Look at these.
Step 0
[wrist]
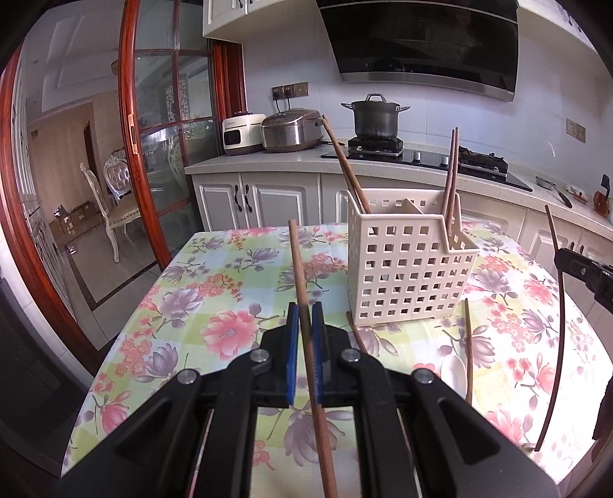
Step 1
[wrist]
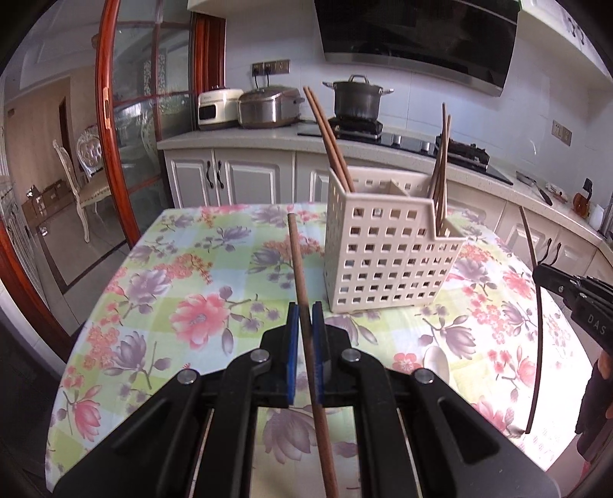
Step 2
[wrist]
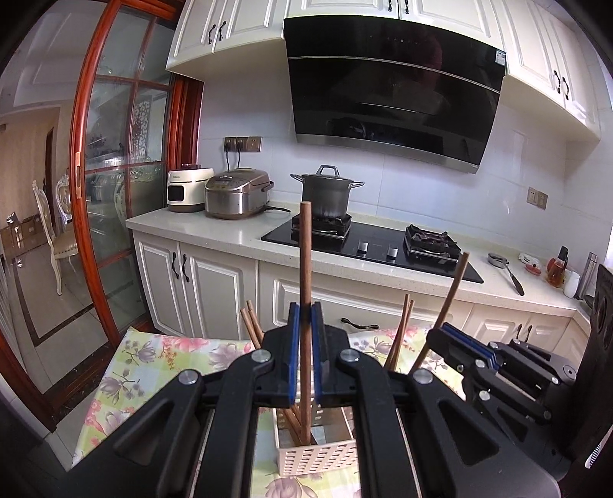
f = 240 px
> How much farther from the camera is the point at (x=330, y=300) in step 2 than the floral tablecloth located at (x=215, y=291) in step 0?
405 millimeters.
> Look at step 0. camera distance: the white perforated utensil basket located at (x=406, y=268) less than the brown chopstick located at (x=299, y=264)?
Nope.
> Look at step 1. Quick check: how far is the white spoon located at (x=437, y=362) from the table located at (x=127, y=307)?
Approximately 398 millimeters.
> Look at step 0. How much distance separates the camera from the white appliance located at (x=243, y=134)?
Approximately 1117 millimeters.
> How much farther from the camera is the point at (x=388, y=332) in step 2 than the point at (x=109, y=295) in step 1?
287 millimeters.
